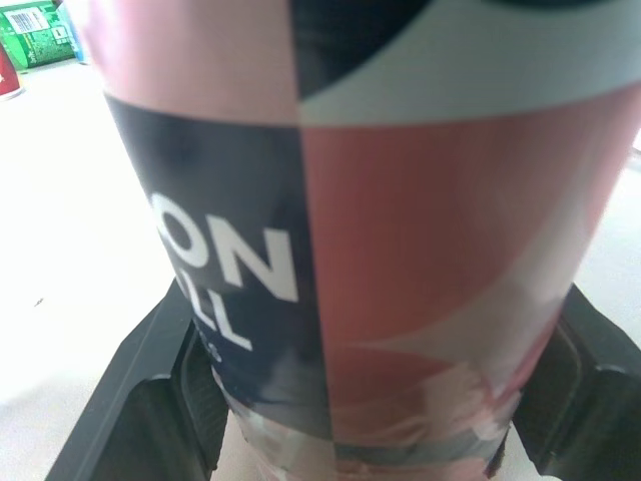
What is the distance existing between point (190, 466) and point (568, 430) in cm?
6.1

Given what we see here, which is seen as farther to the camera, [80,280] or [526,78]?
[80,280]

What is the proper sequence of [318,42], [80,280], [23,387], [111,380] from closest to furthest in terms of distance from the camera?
[318,42]
[111,380]
[23,387]
[80,280]

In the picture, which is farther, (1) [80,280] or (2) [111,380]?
(1) [80,280]

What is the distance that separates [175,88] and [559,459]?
7.8cm

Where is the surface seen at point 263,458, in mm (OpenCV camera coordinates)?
(-10, 39, 69)

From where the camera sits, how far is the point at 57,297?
0.463 ft

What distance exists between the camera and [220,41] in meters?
0.038

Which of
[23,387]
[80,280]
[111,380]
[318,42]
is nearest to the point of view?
[318,42]

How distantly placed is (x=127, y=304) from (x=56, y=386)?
33 mm

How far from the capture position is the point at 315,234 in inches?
1.83

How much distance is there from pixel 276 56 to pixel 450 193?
0.023m

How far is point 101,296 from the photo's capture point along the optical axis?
0.140m

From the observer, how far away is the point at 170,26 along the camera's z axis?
3.9 centimetres

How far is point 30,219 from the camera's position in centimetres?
18.7

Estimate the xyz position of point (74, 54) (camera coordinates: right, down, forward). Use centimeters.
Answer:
(-30.4, -22.6, 48.6)

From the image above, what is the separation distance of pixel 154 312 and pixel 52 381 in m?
0.071

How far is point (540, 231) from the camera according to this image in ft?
0.162

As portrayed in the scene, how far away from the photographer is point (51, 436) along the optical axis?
98 millimetres

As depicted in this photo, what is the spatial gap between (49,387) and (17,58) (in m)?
0.511

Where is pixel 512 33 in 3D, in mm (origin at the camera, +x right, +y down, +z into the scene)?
(18, -19, 36)

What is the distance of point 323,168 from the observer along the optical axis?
4.2cm
